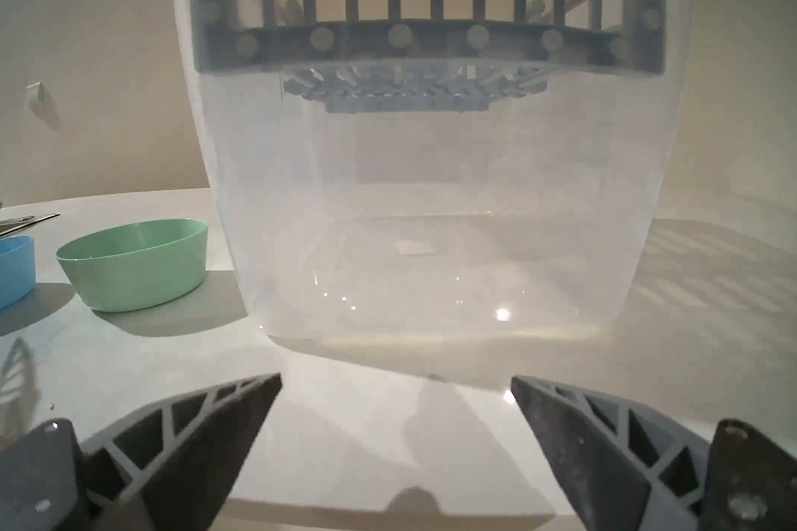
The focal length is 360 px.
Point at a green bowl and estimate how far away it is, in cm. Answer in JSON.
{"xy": [137, 265], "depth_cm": 23.0}
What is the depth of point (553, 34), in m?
0.14
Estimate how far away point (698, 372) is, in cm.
17.4
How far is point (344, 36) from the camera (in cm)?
14.2
